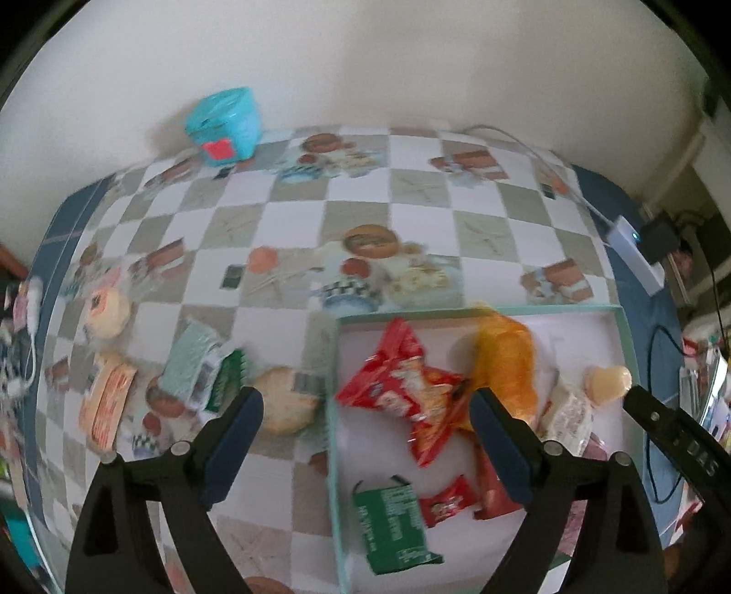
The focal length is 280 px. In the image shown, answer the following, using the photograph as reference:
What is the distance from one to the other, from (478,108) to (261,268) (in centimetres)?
35.2

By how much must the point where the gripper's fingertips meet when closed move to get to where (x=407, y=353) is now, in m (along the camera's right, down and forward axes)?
(0.028, -0.009, 0.049)

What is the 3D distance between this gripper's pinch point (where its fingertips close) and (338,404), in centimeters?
8.0

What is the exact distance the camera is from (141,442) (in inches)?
7.23

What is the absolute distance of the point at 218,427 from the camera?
0.078 meters

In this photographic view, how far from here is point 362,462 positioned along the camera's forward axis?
0.611ft

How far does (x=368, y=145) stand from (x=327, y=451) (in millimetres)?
339

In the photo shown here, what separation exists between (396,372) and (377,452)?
2.65 inches

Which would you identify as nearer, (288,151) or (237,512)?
(237,512)

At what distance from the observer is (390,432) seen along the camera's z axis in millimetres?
194

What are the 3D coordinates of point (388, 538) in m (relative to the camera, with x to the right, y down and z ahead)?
(0.016, 0.149, 0.143)

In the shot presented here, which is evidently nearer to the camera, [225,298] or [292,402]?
[292,402]

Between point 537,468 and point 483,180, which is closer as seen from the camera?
point 537,468

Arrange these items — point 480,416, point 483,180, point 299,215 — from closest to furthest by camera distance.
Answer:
point 480,416 → point 299,215 → point 483,180

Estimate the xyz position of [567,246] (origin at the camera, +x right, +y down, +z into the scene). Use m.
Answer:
(0.238, -0.079, 0.259)

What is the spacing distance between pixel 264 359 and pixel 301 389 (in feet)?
0.162

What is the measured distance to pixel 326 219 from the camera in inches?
10.52

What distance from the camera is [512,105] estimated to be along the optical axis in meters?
0.269

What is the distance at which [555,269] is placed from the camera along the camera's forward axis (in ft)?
0.811

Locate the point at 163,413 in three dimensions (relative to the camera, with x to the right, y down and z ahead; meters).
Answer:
(-0.183, 0.091, 0.197)

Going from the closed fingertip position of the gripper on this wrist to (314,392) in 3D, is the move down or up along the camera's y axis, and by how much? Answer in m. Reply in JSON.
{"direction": "down", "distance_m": 0.020}

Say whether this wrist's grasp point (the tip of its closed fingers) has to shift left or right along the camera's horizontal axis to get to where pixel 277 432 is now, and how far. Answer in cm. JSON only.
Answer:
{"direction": "left", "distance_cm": 6.0}

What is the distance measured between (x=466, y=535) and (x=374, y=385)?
0.494ft

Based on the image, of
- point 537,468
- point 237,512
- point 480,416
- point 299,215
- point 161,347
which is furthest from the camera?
point 299,215

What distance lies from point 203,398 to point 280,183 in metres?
0.241

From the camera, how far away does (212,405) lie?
0.189 metres

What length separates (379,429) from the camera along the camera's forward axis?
0.195 m
